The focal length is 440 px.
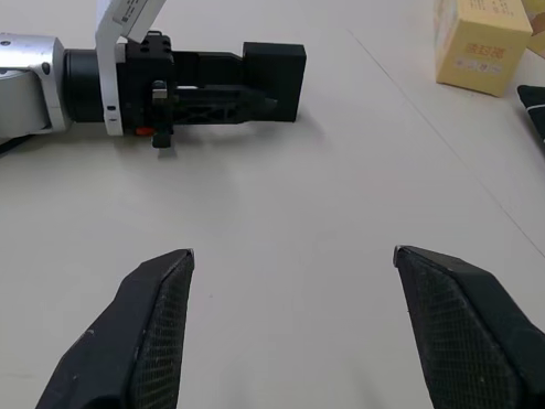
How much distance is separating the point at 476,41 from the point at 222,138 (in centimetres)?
27.1

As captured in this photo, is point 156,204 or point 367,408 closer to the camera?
point 367,408

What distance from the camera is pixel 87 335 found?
6.5 centimetres

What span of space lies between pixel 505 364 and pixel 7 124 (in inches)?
11.88

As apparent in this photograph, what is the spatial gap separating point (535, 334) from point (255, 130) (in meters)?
0.307

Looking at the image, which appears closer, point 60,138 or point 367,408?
point 367,408

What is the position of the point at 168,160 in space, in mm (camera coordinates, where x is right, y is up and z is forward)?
(-77, 32, 318)

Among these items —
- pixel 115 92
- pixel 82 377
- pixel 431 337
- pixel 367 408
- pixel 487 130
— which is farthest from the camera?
pixel 487 130

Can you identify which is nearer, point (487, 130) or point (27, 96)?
point (27, 96)

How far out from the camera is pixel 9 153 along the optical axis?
30.1 centimetres

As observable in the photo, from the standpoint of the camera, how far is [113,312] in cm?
6.9

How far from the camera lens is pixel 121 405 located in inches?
2.17

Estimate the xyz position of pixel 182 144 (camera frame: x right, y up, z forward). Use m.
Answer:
(-0.069, 0.045, 0.331)

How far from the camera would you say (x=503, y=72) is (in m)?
0.439

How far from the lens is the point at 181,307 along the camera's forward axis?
87mm

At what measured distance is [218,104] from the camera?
0.308m

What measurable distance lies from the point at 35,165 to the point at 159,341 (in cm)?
27.7

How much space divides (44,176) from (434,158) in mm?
303

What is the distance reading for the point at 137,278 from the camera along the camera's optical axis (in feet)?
0.257

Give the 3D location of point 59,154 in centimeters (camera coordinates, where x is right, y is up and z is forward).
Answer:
(-15.4, 3.6, 30.7)

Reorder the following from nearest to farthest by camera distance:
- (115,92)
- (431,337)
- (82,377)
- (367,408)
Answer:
(82,377) → (431,337) → (367,408) → (115,92)

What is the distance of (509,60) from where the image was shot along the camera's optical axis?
43.1 cm

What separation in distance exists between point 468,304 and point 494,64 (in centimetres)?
43.7
